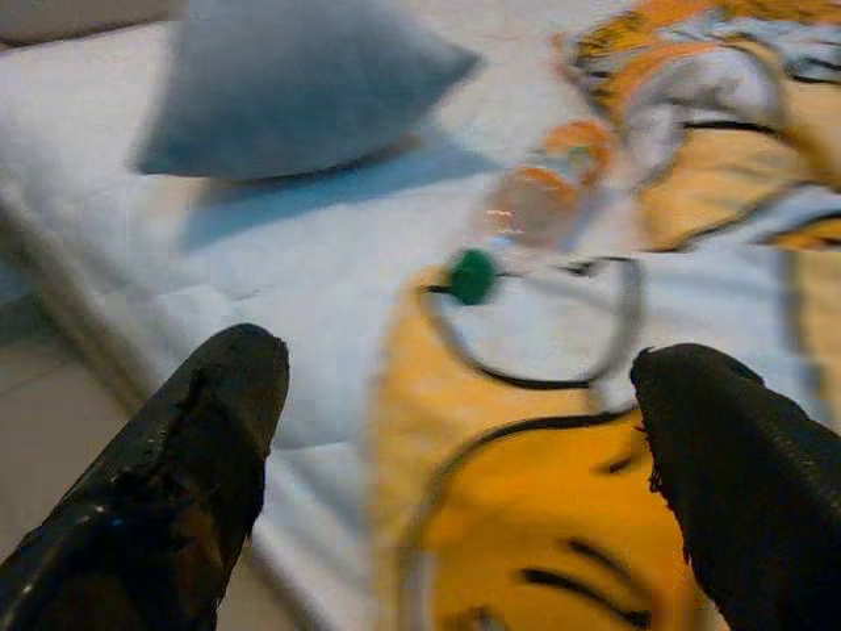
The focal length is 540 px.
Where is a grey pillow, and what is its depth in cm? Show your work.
Location: (284, 86)
Opposite edges: (166, 89), (446, 89)
Span in pixels = 446 - 166 = 280 px
Real span ≈ 20.5 cm
Distance from the camera = focal length × real span / span in pixels = 540 × 20.5 / 280 = 39.5 cm
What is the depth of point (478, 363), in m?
0.26
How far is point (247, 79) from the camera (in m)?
0.38
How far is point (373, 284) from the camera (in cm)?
35.6
